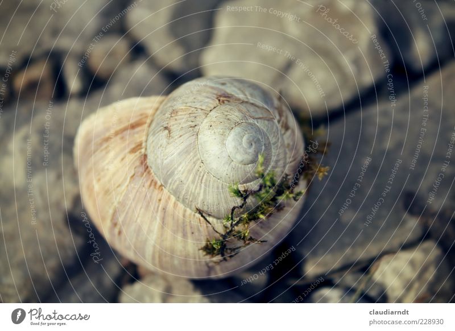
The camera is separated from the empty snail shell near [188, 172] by 8.4 centimeters.
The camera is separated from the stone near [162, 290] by 10.8 centimeters.
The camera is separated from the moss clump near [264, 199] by 9.0 centimeters.
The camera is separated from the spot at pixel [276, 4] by 11.6 centimeters.
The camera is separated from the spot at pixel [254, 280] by 11.0 centimeters.
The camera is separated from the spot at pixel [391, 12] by 11.6 centimeters.
